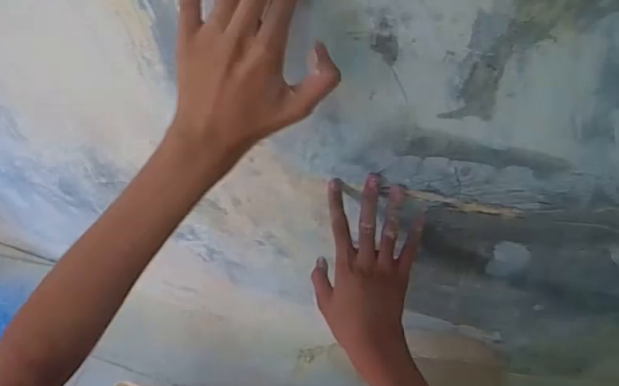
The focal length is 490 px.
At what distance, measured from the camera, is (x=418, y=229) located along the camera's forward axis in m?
0.489

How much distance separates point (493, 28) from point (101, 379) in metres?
0.867

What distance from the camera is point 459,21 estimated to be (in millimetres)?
314

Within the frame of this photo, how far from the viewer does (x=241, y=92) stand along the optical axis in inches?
12.76

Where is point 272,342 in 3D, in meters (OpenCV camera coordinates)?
(-0.056, 0.262, 0.835)

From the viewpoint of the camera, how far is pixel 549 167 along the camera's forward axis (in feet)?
1.277

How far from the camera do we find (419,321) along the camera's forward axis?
2.150ft

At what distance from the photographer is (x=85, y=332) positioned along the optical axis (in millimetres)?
320

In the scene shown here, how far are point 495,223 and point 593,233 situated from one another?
10.7 cm

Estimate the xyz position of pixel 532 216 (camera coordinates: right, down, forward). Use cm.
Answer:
(21.8, 2.4, 43.9)

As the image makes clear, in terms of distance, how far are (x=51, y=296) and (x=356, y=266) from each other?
0.286 meters

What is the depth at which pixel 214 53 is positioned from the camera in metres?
0.310

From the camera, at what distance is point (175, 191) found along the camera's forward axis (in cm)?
33.4

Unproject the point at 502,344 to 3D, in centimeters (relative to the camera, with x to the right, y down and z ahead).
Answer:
(28.9, 21.4, 64.9)

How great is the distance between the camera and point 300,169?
1.616 ft

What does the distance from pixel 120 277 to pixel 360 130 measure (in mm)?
234
